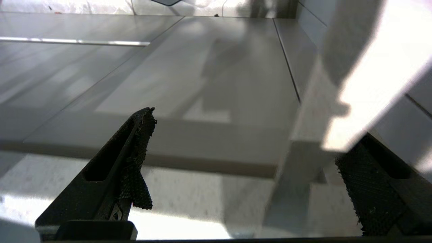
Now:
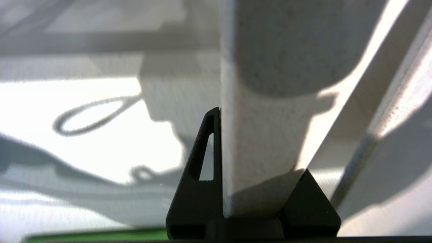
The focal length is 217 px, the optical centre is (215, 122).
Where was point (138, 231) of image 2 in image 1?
out of view
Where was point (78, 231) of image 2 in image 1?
out of view
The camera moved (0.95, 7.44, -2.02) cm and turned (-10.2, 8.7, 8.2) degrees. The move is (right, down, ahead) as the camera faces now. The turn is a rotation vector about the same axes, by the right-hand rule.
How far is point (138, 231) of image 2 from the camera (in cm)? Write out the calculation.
In image 1: out of view, so can't triangulate
Depth by eye ≈ 33.8 cm
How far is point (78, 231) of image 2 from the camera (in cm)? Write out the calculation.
In image 1: out of view, so can't triangulate
Depth by eye ≈ 32.5 cm
